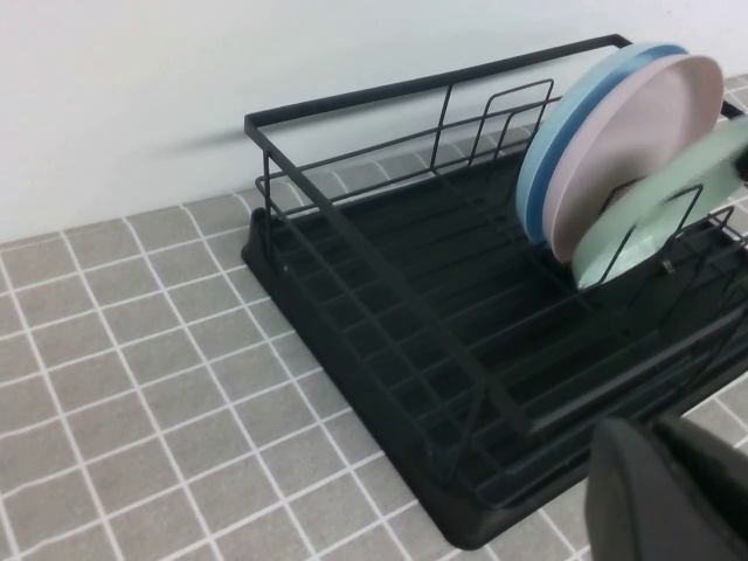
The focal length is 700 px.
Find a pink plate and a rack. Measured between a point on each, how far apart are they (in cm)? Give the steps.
Pink plate: at (663, 108), depth: about 54.0 cm
Rack: at (429, 285), depth: about 56.3 cm
Gap across the image: about 22.1 cm
Depth gap = 56.3 - 54.0 = 2.3 cm
Distance = sqrt(gap across the image^2 + depth gap^2) = sqrt(22.1^2 + 2.3^2) = 22.2 cm
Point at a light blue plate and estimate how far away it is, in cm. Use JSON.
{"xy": [611, 70], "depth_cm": 50.5}
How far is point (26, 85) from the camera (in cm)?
46.0
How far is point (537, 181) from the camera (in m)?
0.529
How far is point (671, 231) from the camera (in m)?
0.577
